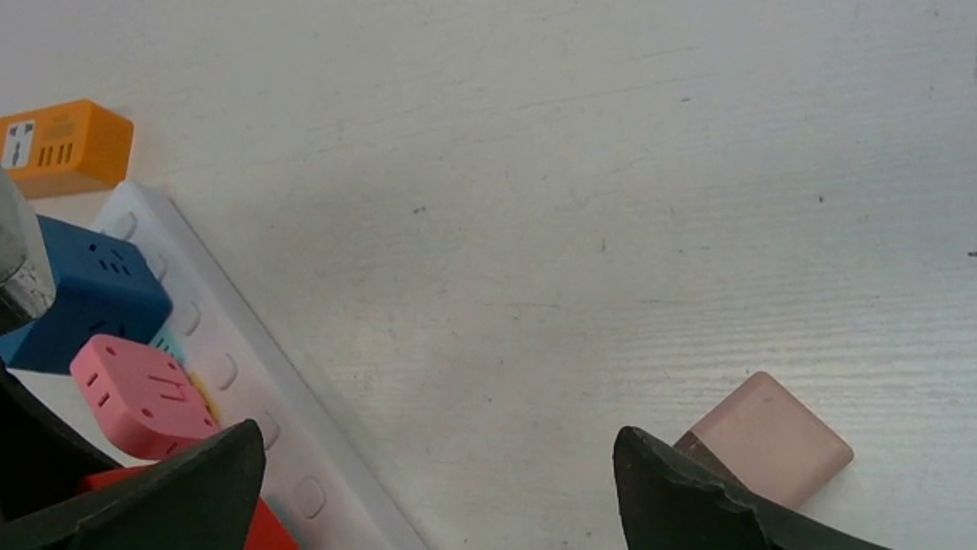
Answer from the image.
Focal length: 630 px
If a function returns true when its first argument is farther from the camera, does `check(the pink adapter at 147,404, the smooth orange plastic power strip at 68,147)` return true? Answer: no
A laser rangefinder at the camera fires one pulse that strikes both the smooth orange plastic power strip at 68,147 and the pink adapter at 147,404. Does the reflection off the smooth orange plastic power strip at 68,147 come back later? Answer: yes
